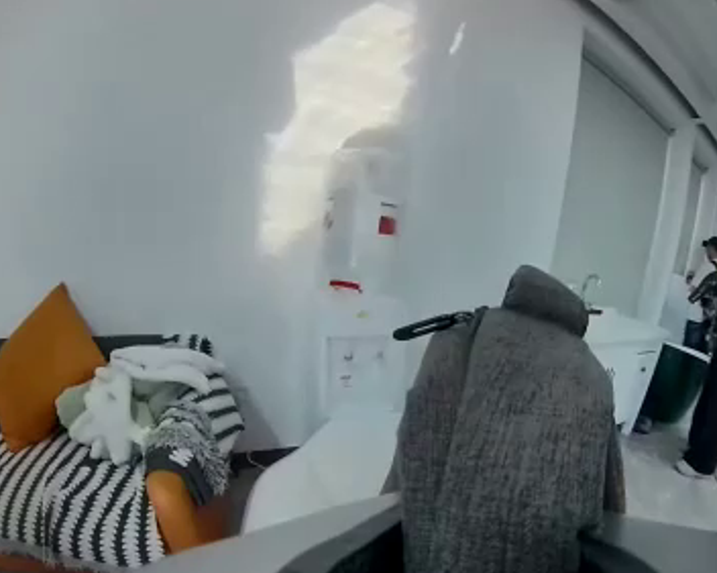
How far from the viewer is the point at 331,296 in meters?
1.004

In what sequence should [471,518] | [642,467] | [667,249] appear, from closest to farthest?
[471,518]
[642,467]
[667,249]

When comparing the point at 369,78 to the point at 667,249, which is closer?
the point at 369,78

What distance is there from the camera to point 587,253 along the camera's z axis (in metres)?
1.745

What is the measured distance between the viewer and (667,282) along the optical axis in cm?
194.4

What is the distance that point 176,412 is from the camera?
2.554 feet

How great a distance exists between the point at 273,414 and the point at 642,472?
1984mm

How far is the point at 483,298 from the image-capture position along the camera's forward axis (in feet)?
4.663

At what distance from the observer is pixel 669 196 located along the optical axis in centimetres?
190.1

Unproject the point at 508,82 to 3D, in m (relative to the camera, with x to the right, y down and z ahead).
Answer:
(0.634, -1.003, 1.246)

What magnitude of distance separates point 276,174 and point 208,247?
1.138ft

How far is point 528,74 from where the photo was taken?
4.126ft

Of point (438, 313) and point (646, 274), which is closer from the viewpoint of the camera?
point (438, 313)

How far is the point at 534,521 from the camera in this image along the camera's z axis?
0.054m

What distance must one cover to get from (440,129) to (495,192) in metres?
0.385

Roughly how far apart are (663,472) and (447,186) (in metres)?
2.003

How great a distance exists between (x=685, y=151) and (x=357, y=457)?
356.1 cm

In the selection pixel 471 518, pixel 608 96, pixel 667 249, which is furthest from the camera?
pixel 667 249

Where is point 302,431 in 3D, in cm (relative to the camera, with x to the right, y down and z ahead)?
(-27.6, 63.5, 132.1)

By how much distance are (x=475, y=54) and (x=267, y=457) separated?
2.024m

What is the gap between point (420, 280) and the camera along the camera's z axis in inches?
52.57

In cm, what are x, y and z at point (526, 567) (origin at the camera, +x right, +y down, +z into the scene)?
(3.8, 7.2, 5.0)

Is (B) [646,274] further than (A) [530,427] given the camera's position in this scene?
Yes
